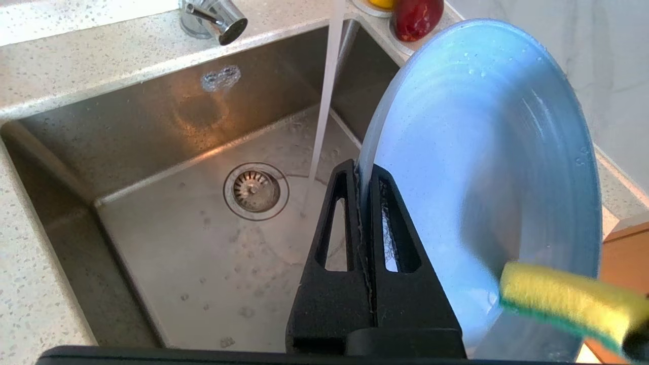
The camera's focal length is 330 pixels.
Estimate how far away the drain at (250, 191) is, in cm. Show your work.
True size ≈ 10.9 cm
Edge pixels: (223, 191), (288, 191)
Size in the image = 288 − 223 = 65 px
Distance = focal length × true size / size in the image = 330 × 10.9 / 65 = 55.3 cm
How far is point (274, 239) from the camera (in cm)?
53.5
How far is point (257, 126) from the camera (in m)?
0.602
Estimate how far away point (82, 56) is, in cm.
37.7
